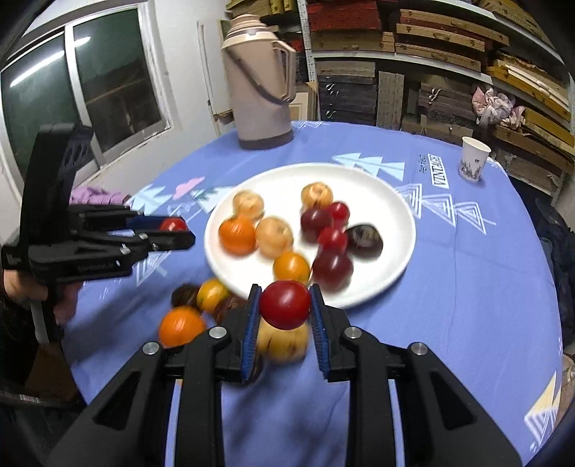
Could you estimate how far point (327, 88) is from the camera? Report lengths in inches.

Approx. 47.0 inches.

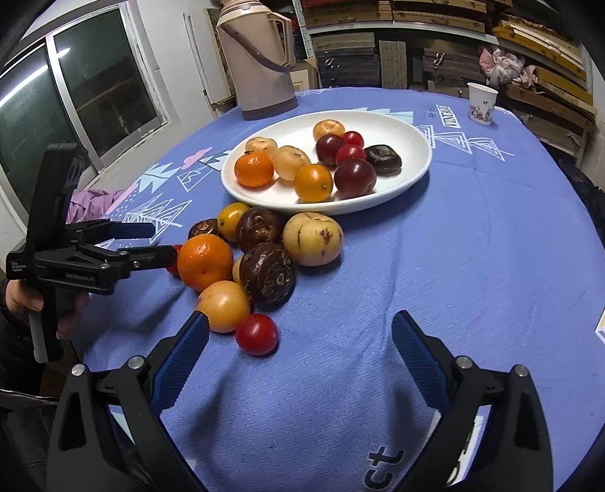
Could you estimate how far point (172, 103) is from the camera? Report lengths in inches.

Approx. 44.1 inches.

